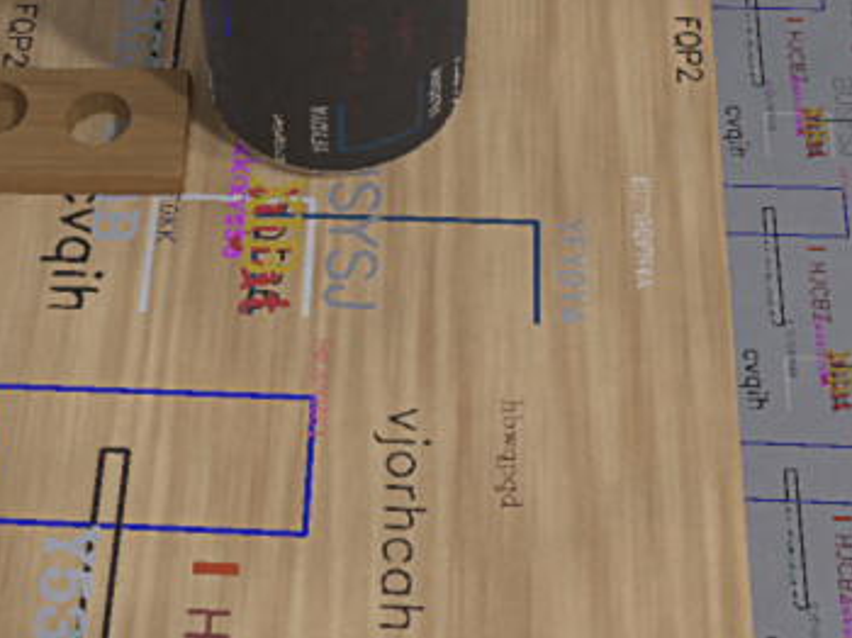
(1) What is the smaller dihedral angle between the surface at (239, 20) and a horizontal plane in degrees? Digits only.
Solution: 90
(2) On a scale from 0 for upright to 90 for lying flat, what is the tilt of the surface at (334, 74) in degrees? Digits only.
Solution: 0
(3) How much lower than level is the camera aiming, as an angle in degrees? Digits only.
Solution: 58
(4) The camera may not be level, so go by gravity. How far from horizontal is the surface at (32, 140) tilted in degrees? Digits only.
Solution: 0
